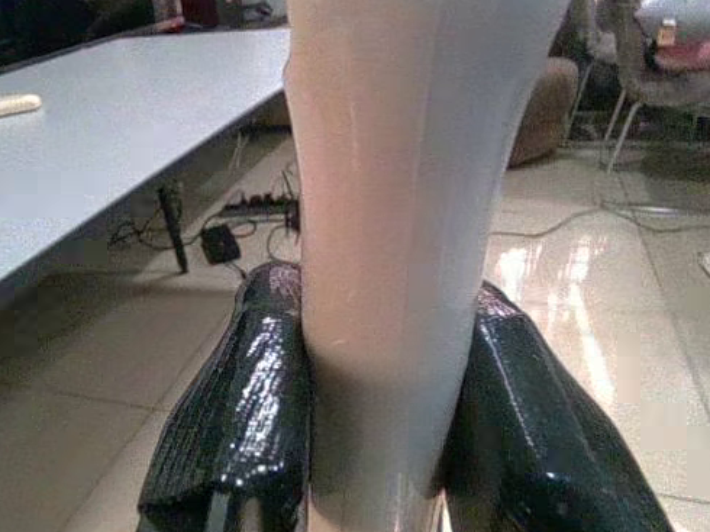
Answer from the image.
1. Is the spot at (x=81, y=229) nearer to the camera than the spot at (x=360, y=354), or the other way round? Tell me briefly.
the spot at (x=360, y=354)
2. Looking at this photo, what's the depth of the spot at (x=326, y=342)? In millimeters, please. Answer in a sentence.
It's roughly 67 mm from the lens.
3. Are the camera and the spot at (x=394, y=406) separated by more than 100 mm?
no
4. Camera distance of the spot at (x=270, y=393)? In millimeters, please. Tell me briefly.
About 63 mm.
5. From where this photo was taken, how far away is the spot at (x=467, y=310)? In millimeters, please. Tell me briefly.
Somewhere near 66 mm.
